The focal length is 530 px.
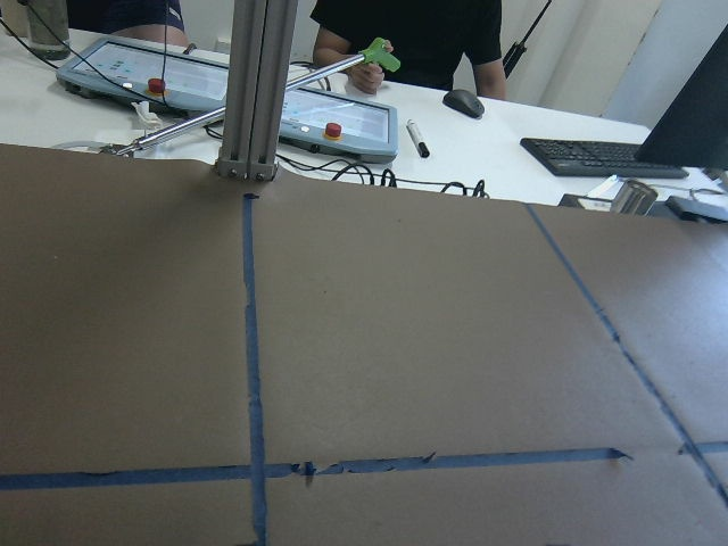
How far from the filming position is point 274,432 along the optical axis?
39.2cm

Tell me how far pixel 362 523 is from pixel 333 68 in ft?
3.16

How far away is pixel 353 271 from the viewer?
21.99 inches

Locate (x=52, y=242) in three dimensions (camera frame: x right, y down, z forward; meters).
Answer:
(-0.286, -0.030, 0.485)

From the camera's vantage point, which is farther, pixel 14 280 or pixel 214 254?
pixel 214 254

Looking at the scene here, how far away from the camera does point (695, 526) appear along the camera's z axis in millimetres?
418

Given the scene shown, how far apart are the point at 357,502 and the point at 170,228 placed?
33.1 centimetres

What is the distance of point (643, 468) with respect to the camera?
0.45 m

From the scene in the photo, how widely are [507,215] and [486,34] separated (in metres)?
0.94

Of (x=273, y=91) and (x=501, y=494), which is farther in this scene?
(x=273, y=91)

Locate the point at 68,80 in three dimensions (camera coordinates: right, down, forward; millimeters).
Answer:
(-498, -330, 887)

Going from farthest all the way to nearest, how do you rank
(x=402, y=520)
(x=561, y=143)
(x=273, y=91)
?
1. (x=561, y=143)
2. (x=273, y=91)
3. (x=402, y=520)

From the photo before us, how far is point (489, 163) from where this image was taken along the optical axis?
109.8 centimetres

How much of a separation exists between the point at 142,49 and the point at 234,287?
2.542ft

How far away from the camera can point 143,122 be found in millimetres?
863

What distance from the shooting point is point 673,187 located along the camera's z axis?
122.1 centimetres

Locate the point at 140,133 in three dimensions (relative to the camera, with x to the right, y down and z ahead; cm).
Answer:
(-35.7, -22.7, 84.2)

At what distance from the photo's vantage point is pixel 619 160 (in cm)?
122.0

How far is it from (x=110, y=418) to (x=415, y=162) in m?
0.78

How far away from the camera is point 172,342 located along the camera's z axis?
0.43m

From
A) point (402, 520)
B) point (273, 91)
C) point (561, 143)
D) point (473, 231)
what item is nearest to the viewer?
point (402, 520)

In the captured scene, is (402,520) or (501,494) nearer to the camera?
(402,520)

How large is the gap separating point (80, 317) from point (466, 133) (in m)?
0.96
